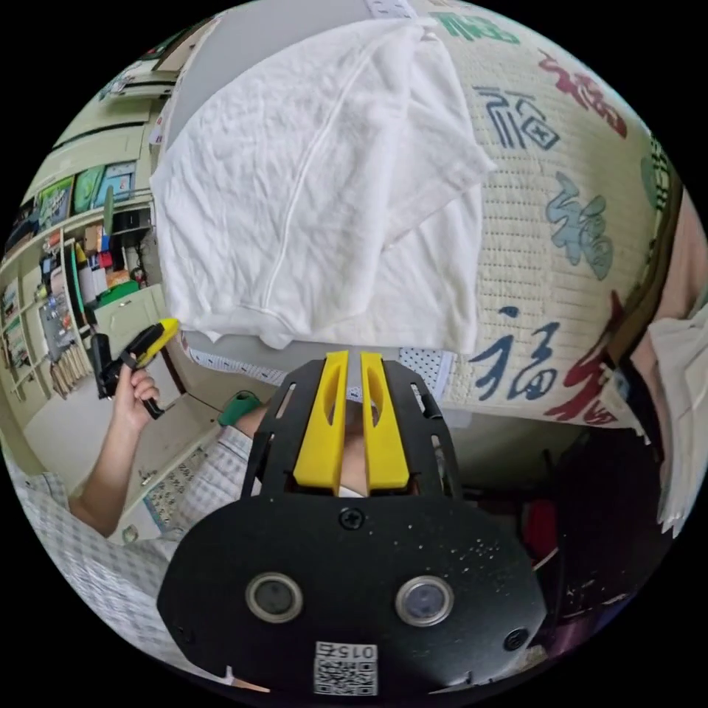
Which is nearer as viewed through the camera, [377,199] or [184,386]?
[377,199]

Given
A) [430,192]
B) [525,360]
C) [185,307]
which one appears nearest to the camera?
[430,192]

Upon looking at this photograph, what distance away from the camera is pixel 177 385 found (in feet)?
7.44

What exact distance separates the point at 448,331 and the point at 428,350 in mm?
29

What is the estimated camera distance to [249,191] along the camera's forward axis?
0.17 metres

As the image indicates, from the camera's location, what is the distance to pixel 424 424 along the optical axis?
7.6 centimetres

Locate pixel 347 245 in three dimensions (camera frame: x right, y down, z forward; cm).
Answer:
(-0.8, -11.0, 17.9)

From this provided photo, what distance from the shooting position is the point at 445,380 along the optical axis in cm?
22.2

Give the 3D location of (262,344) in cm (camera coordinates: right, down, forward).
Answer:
(-14.5, -2.8, 30.2)

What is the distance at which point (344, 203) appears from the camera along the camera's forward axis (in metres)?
0.16

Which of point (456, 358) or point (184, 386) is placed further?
point (184, 386)

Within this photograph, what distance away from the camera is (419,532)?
41 millimetres

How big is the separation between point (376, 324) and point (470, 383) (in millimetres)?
128

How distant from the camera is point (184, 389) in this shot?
7.657ft

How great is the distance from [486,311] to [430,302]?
0.06 meters

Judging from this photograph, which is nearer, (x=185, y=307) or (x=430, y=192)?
(x=430, y=192)

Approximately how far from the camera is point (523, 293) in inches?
6.19

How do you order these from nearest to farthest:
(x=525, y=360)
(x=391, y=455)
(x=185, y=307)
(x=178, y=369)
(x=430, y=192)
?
(x=391, y=455), (x=430, y=192), (x=525, y=360), (x=185, y=307), (x=178, y=369)

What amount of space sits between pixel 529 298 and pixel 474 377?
0.343 ft

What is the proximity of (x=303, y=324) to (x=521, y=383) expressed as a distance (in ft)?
0.88

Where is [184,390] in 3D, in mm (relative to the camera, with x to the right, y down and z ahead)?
(-2432, 399, 2326)

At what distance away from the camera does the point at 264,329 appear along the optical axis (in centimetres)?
27.3

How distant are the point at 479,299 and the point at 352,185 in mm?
163
